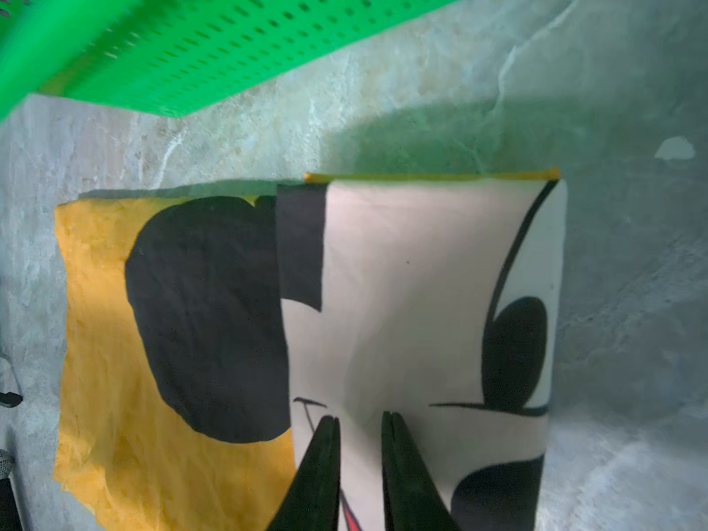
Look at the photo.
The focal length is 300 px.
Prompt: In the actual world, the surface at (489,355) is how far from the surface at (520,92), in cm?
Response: 8.8 centimetres.

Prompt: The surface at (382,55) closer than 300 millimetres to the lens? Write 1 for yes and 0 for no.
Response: 1

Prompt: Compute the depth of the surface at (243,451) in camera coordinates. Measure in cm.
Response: 16.8 centimetres.

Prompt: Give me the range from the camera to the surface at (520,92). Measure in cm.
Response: 10.8 centimetres.

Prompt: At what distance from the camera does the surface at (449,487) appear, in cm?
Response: 9.3 centimetres.

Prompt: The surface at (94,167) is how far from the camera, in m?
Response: 0.279 metres.

